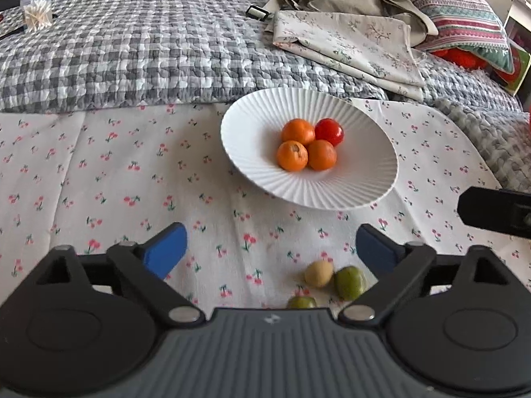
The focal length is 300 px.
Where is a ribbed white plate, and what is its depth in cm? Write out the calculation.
Pixel: (259, 136)
Edge pixels: (222, 118), (396, 179)
Size in the image = sqrt((396 - 222)^2 + (179 - 118)^2) = 184 px
True size: about 21.6 cm
Distance from the camera = focal length * true size / size in the image = 300 * 21.6 / 184 = 35.2 cm
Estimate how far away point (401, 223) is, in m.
0.325
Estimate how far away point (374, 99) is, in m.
0.482
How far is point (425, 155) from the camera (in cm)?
42.2
